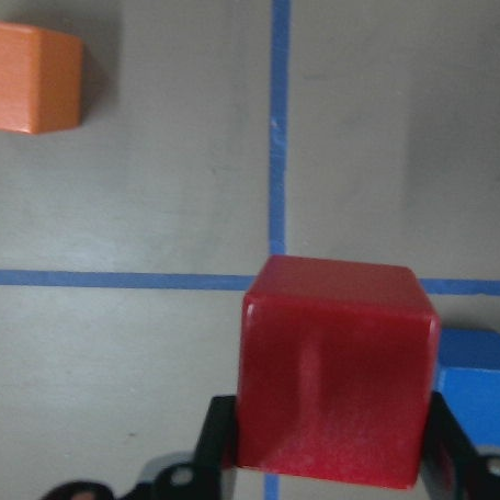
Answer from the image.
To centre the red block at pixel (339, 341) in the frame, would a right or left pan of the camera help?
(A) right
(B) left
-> (A) right
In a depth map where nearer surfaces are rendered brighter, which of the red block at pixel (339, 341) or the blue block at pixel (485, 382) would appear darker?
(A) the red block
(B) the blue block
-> (B) the blue block
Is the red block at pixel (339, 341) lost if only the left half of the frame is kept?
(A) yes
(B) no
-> (A) yes
